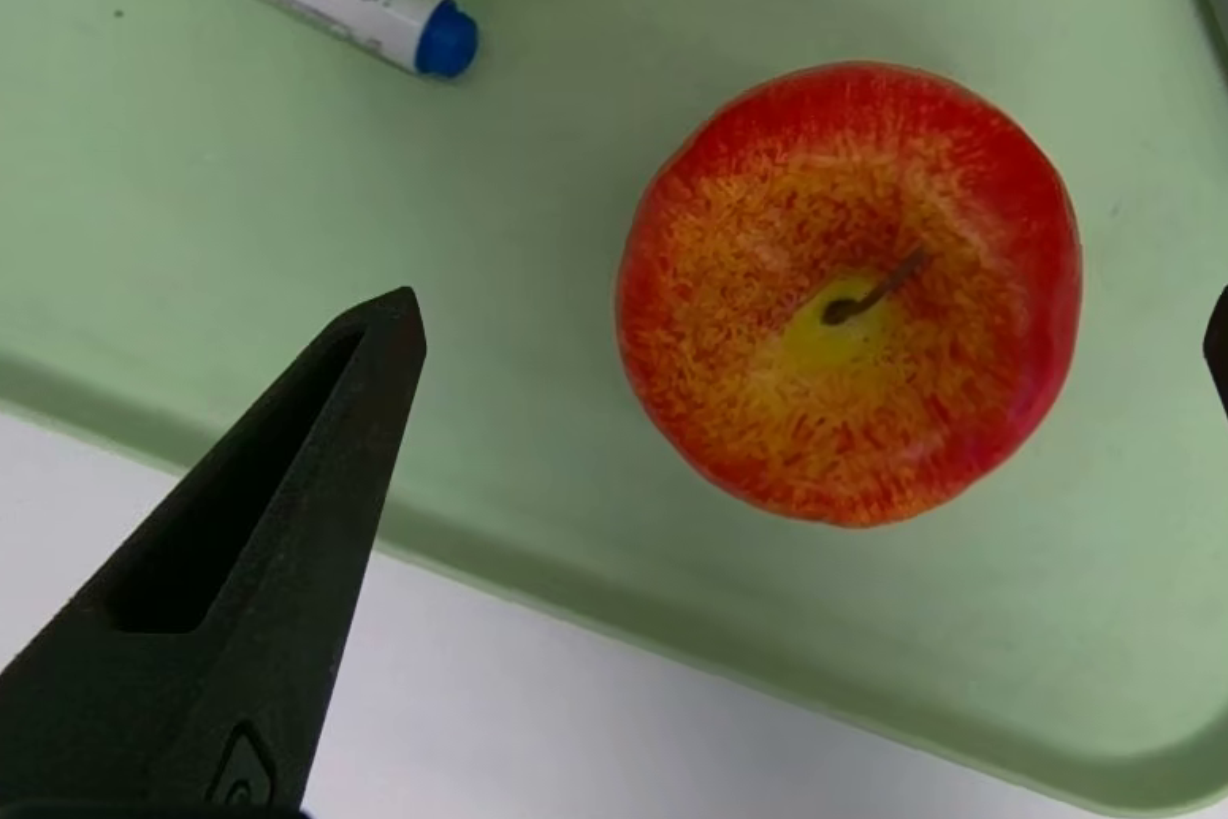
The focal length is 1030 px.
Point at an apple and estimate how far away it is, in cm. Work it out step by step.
Pixel: (851, 257)
Opposite edges: (679, 449), (1028, 136)
Apparent size = √((1028 − 679)² + (449 − 136)²) = 469 px
Actual size ≈ 7.2 cm
Distance from the camera = focal length × actual size ÷ apparent size = 1030 × 7.2 ÷ 469 = 15.8 cm
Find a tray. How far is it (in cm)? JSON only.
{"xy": [62, 178], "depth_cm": 22.0}
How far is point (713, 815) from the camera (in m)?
0.24
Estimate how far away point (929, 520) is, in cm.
23.0
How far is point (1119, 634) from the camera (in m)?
0.23
